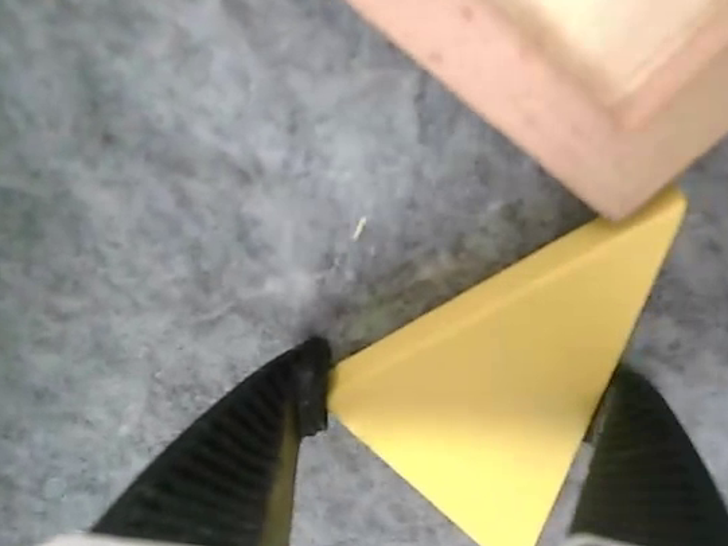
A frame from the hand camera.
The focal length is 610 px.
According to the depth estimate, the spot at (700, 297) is 3.7 inches from the camera.
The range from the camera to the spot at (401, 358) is 4.0 inches.
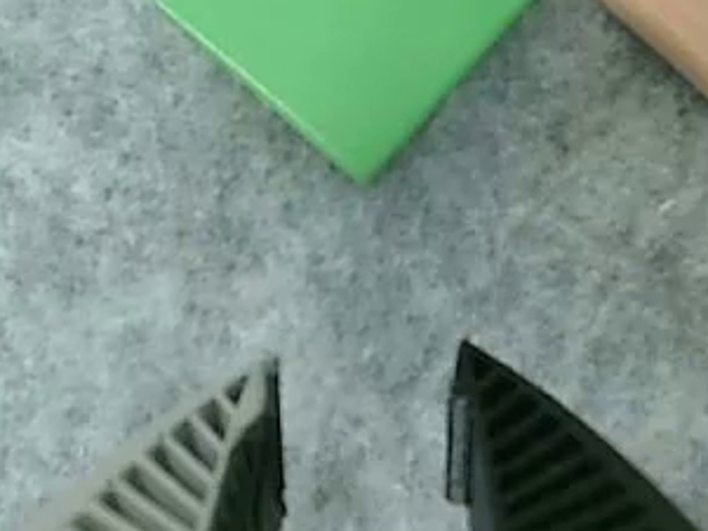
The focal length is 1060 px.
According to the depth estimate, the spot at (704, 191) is 5.7 inches from the camera.
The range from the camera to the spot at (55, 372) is 5.7 inches.
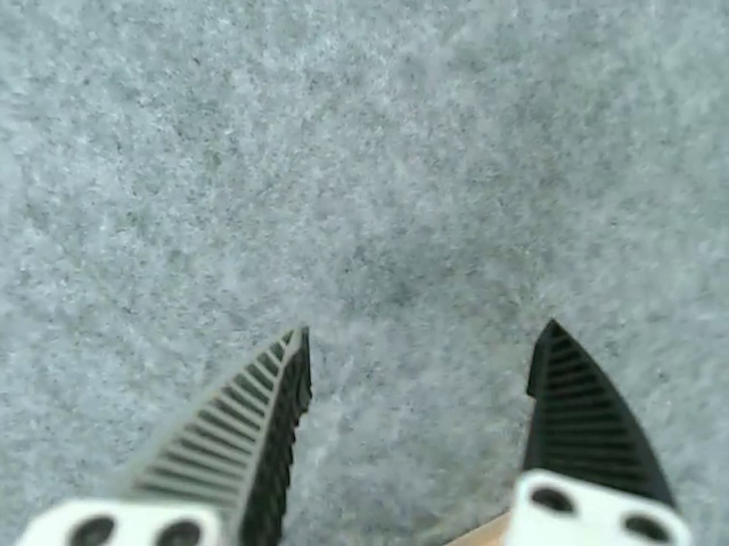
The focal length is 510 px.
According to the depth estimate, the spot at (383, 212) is 7.0 inches from the camera.
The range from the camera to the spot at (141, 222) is 6.5 inches.
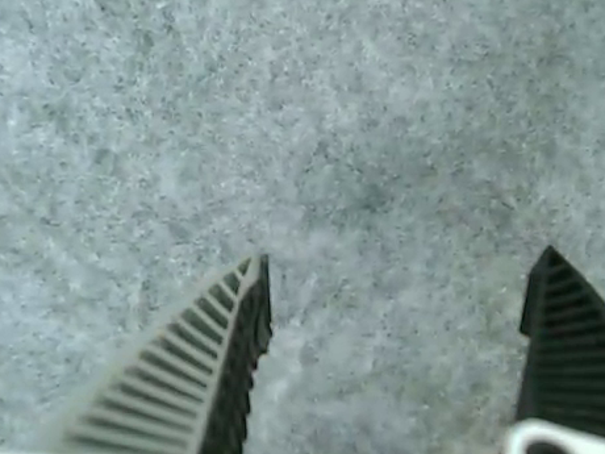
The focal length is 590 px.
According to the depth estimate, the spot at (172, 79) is 6.4 inches from the camera.
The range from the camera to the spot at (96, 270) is 7.0 inches.
